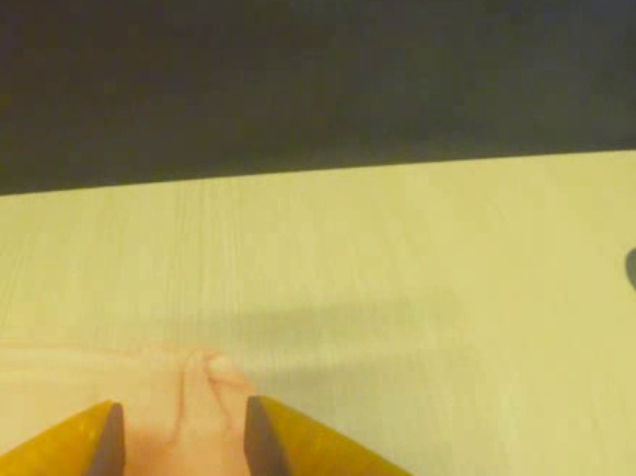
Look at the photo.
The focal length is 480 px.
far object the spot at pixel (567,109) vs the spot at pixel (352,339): spot at pixel (567,109)
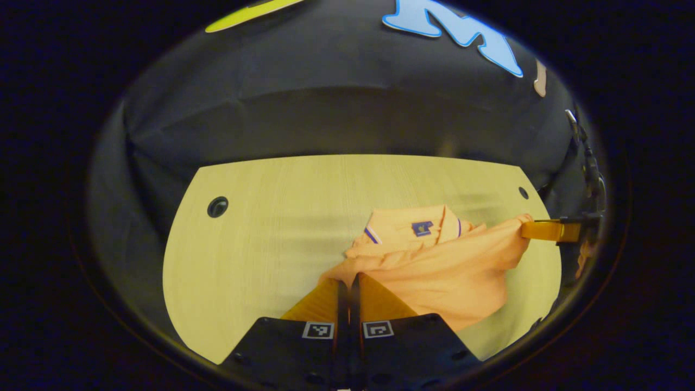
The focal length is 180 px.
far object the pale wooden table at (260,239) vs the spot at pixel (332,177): spot at pixel (332,177)
